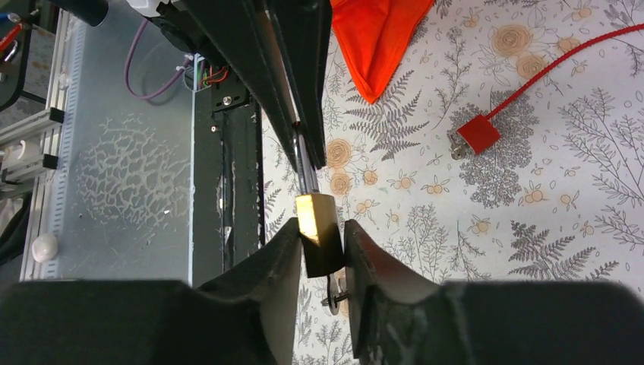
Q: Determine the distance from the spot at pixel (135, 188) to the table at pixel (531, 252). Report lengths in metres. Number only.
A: 0.596
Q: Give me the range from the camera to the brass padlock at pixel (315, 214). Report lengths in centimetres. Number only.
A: 12.2
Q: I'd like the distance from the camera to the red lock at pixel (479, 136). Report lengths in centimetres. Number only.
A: 34.5
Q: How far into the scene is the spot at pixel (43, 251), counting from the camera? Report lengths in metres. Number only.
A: 0.614
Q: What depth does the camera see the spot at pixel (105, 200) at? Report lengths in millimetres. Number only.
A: 602
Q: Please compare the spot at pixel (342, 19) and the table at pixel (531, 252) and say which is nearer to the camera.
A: table at pixel (531, 252)
